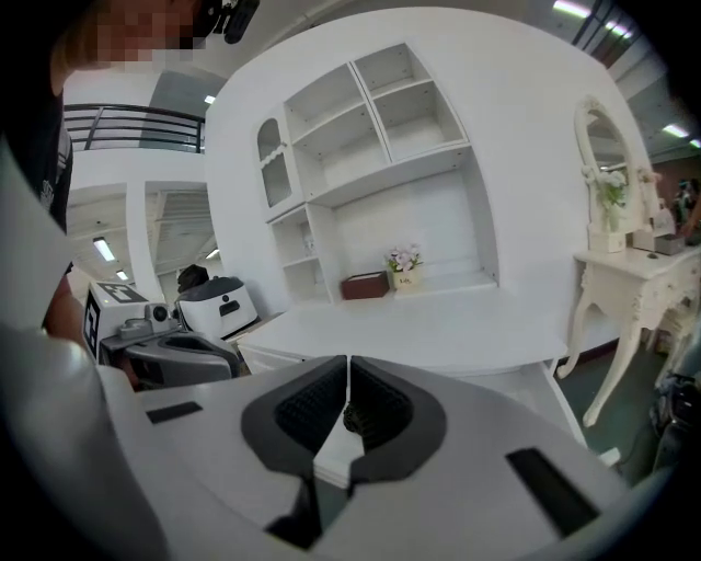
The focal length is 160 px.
**Question:** How far back is pixel [240, 229] relative to pixel [466, 247], as seen by the camera, in millimeters?
**Answer:** The gap is 674 mm.

**Question:** Give me the direct distance from pixel [466, 247] to pixel [240, 229]. I need it in millimeters.
**Answer:** 1755 mm

**Question:** pixel [300, 358] vs pixel [253, 311], which is further away
**Answer:** It's pixel [253, 311].

**Question:** How far away from the viewer does pixel [274, 263] sit, in millimeters?
**Answer:** It's about 1253 mm away.

